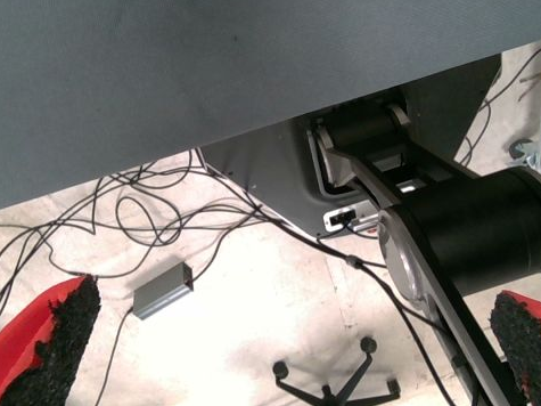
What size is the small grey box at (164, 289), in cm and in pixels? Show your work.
Actual size ≈ 23.2 cm
Opposite edges: (133, 308), (192, 273)
Size in pixels = √((192 - 133)² + (308 - 273)²) = 69 px
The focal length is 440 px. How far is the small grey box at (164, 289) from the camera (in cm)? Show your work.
Depth = focal length × actual size / size in pixels = 440 × 23.2 / 69 = 147.9 cm
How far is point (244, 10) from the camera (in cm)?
16.6
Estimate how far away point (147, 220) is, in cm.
132.6
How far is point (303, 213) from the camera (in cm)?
98.7
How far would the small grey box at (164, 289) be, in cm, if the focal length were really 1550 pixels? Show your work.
Depth = focal length × actual size / size in pixels = 1550 × 23.2 / 69 = 521.2 cm
